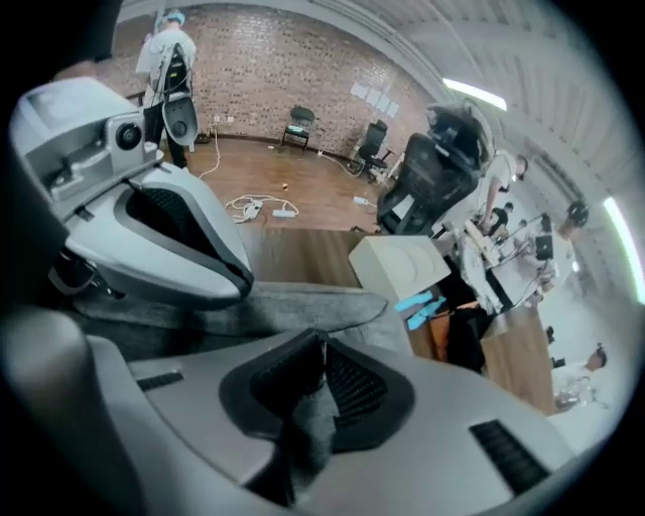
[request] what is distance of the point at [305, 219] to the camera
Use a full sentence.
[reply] The estimated depth of the point at [305, 219] from the camera is 1.503 m.
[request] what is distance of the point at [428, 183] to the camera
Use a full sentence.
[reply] The estimated depth of the point at [428, 183] from the camera is 0.773 m.
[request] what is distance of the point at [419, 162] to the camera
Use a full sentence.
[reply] The estimated depth of the point at [419, 162] from the camera is 0.763 m.
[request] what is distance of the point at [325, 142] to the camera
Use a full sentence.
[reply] The estimated depth of the point at [325, 142] from the camera is 2.560 m.
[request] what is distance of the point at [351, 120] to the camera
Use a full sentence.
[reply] The estimated depth of the point at [351, 120] from the camera is 2.286 m.
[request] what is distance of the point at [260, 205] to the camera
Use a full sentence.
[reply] The estimated depth of the point at [260, 205] from the camera is 1.377 m.
